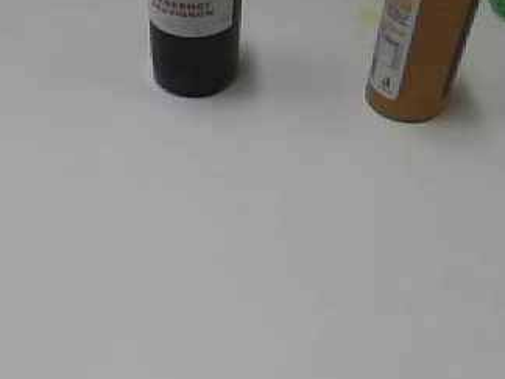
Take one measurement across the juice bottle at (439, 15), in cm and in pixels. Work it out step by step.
Actual size ~ 5.0 cm
Edges: (385, 2), (472, 23)
Size in pixels = sqrt((472 - 385)**2 + (23 - 2)**2) = 89 px
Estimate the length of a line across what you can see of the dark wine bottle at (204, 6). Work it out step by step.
Actual size ~ 5.6 cm
Edges: (150, 6), (240, 6)
Size in pixels = 240 - 150 = 90 px
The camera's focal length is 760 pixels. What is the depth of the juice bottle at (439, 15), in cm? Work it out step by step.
Depth = focal length * actual size / size in pixels = 760 * 5.0 / 89 = 42.7 cm
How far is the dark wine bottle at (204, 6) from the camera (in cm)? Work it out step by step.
Depth = focal length * actual size / size in pixels = 760 * 5.6 / 90 = 47.3 cm
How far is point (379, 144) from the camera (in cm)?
48.3
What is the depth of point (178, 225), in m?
0.453
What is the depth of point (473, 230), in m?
0.432
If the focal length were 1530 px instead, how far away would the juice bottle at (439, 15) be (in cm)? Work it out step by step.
Depth = focal length * actual size / size in pixels = 1530 * 5.0 / 89 = 86.0 cm
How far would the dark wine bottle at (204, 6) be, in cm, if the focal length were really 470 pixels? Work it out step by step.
Depth = focal length * actual size / size in pixels = 470 * 5.6 / 90 = 29.2 cm
